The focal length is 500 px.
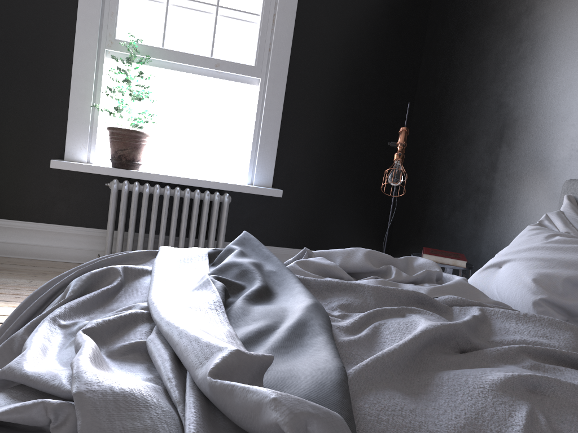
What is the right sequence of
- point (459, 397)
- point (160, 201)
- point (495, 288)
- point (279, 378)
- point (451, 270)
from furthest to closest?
1. point (160, 201)
2. point (451, 270)
3. point (495, 288)
4. point (459, 397)
5. point (279, 378)

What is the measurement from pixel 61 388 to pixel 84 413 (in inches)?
6.9

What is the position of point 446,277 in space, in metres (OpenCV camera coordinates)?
(0.73, 0.24, 2.31)

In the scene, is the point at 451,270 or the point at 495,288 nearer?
the point at 495,288

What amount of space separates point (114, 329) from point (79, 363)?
353mm

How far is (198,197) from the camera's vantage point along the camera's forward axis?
4.38 m

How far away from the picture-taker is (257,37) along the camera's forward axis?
4585 millimetres

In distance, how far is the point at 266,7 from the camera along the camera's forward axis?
179 inches

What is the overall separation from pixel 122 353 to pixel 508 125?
340cm

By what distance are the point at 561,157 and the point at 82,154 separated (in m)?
3.70

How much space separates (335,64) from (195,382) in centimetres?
441

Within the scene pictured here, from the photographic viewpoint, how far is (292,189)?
497 centimetres

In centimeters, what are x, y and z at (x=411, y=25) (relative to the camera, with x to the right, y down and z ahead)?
(122, -201, 501)

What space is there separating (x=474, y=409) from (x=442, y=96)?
4012 mm

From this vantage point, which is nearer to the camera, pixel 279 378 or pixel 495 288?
pixel 279 378

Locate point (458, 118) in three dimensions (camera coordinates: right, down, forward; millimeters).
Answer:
(1467, -942, 4343)

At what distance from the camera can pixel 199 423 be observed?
822 millimetres

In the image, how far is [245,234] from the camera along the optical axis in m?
2.22

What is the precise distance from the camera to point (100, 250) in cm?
458

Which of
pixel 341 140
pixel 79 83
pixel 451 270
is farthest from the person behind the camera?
pixel 341 140

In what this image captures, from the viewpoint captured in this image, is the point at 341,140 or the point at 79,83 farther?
the point at 341,140

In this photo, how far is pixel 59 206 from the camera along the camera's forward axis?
4471 mm

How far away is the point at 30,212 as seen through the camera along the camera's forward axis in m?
4.42
